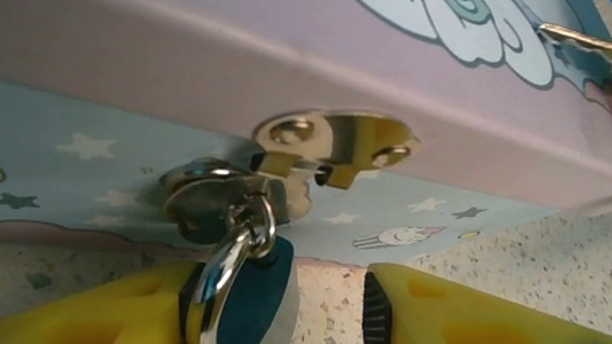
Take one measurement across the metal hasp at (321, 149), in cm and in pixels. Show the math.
Actual size ≈ 1.9 cm
Edges: (265, 149), (417, 149)
Size in the image = 417 - 265 = 152 px
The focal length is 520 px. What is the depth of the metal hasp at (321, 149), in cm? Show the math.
Depth = focal length × actual size / size in the image = 520 × 1.9 / 152 = 6.5 cm
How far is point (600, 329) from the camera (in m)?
0.206
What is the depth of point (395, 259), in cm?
13.4
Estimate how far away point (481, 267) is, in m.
0.176
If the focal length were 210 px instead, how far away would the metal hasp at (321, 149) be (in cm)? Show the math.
Depth = focal length × actual size / size in the image = 210 × 1.9 / 152 = 2.6 cm
